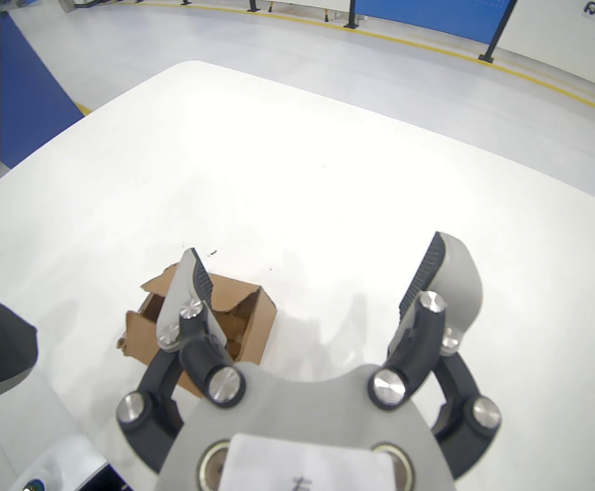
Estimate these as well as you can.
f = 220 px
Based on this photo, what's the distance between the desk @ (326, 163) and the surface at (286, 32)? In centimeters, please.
305.8 cm

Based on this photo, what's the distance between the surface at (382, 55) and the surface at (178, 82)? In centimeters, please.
235.4 cm

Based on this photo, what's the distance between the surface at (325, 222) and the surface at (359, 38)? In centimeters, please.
297.4 cm

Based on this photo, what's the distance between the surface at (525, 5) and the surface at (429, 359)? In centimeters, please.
299.2 cm

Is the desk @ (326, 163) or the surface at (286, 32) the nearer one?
The desk @ (326, 163)

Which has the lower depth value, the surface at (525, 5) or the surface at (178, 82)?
The surface at (178, 82)

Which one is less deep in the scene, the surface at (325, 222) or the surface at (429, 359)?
The surface at (429, 359)

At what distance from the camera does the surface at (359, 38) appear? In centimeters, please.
235.0 cm

